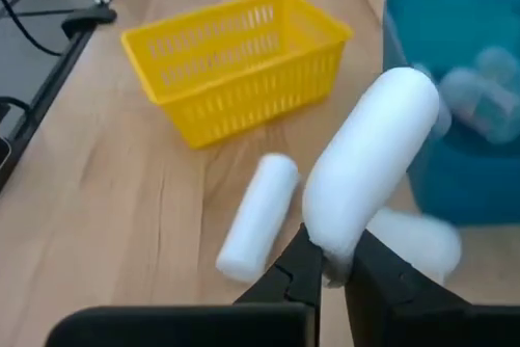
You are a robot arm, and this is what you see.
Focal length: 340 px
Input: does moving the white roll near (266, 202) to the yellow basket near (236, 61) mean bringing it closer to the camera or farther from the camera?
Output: farther
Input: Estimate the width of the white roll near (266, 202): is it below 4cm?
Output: yes
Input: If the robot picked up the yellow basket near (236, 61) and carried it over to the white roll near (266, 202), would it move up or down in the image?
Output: down
